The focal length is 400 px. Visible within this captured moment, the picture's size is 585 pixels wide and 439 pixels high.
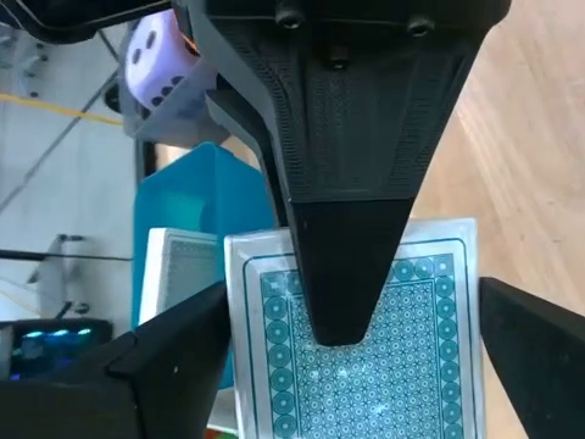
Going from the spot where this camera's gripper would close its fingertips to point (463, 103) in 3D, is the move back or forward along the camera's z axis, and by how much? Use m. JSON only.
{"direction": "forward", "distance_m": 0.137}

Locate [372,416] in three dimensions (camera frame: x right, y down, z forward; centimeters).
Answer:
(2.1, 5.1, 10.0)

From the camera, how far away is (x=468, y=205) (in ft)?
0.76

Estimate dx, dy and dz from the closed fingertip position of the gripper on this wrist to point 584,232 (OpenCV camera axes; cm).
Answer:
(13.1, -1.4, 8.1)

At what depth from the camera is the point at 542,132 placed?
0.693ft

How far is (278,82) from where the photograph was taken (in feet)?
0.26

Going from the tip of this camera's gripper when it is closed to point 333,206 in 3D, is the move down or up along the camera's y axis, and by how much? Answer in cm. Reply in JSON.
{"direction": "up", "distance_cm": 2.3}

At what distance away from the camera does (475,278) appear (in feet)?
0.33

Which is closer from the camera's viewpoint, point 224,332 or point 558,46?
point 224,332

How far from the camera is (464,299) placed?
0.10 metres

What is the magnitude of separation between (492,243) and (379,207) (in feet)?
0.55

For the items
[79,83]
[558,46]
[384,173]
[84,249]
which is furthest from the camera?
[79,83]

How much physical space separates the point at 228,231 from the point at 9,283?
360.2 cm

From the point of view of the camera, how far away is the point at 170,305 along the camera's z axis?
29.8cm

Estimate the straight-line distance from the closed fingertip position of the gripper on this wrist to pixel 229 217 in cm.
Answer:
20.4

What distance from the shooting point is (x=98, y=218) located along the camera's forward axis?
8.498ft

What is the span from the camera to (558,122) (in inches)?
8.13

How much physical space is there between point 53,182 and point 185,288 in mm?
3532

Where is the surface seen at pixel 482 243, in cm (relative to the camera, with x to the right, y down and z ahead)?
(11.0, 1.4, 22.2)

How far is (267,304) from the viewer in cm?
9.6

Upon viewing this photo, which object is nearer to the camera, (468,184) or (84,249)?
(468,184)

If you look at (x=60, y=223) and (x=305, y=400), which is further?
(x=60, y=223)

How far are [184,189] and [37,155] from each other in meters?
4.08

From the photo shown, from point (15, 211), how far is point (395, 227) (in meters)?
4.54

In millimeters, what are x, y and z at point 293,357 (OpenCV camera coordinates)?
(0, 34, 97)

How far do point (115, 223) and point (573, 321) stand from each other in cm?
258.1

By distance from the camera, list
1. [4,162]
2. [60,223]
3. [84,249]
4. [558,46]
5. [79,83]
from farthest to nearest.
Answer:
[4,162] → [79,83] → [60,223] → [84,249] → [558,46]
